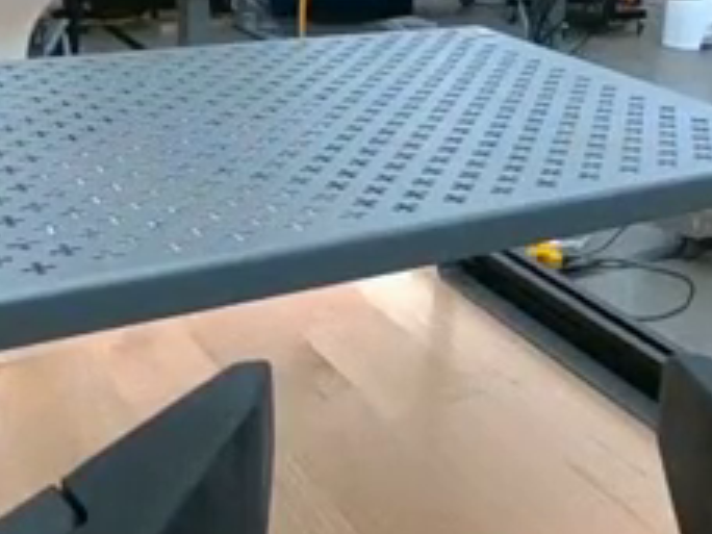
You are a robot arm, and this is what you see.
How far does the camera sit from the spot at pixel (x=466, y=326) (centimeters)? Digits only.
51.2
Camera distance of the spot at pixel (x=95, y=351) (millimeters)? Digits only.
471
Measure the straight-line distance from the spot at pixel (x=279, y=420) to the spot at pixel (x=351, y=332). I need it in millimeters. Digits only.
82
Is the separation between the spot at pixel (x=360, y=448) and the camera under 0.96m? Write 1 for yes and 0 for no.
1
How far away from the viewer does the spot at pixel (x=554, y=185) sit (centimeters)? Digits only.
30.5
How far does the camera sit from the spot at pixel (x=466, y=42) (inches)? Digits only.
18.8
